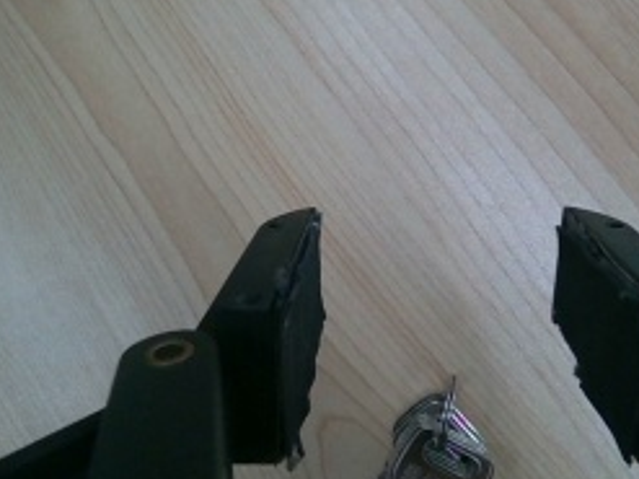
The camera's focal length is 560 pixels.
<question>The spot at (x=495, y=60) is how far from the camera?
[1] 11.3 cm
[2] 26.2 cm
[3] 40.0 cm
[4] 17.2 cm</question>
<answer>4</answer>
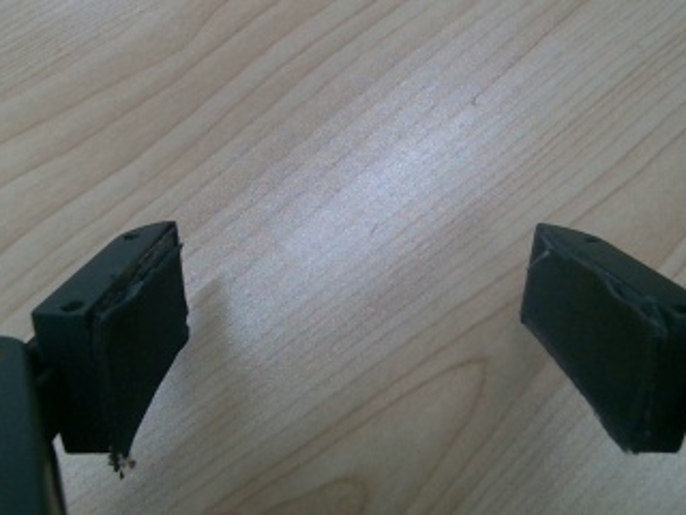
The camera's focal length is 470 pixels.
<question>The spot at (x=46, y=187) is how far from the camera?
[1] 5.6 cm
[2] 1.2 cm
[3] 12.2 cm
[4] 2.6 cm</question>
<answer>3</answer>
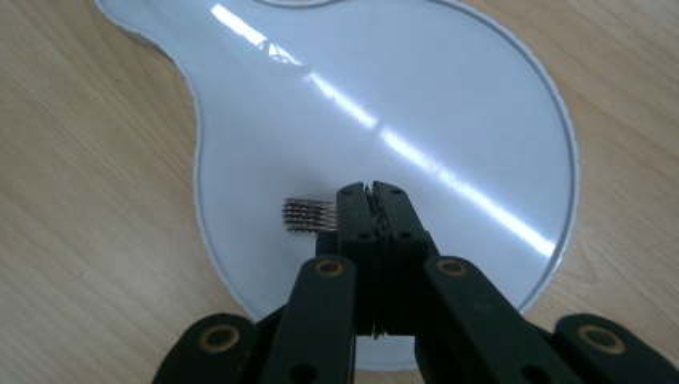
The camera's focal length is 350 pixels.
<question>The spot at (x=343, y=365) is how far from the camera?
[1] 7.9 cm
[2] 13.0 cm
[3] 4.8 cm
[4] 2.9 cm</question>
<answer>3</answer>
